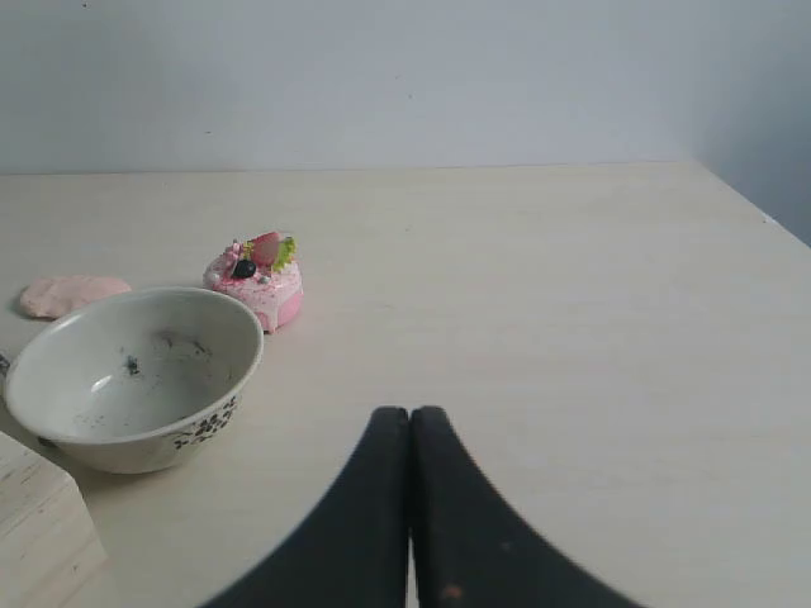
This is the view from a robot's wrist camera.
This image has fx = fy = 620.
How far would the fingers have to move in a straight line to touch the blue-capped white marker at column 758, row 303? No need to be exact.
I can't spot any blue-capped white marker.
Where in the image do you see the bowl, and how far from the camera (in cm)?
column 133, row 373, 37 centimetres
